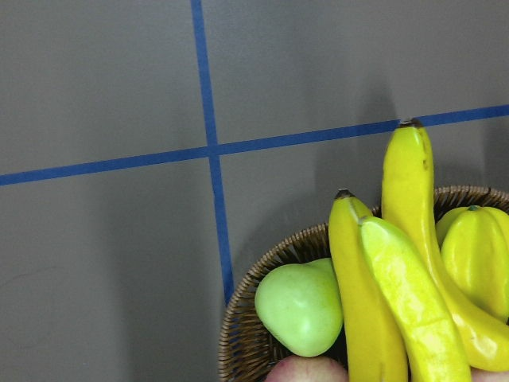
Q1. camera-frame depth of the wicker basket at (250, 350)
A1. It's 12.6 inches away.

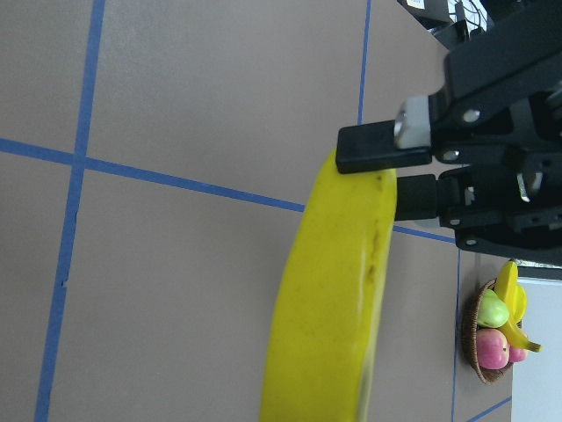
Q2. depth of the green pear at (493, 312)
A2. It's 34.3 inches away.

